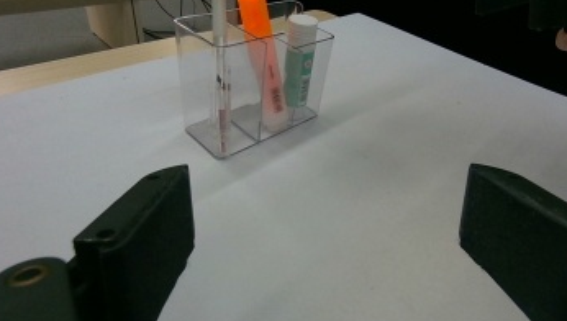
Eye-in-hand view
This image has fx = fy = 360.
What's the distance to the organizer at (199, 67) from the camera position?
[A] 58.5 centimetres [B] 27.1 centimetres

[B]

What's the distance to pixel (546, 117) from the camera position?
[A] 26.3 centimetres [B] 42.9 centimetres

[B]

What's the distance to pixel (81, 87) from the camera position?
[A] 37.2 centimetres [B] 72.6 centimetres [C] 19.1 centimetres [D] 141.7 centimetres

[A]

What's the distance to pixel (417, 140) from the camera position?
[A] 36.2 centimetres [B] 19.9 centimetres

[A]

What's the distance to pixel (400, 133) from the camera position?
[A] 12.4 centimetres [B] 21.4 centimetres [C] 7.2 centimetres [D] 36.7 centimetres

[D]

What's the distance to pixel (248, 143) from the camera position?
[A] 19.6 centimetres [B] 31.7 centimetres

[B]

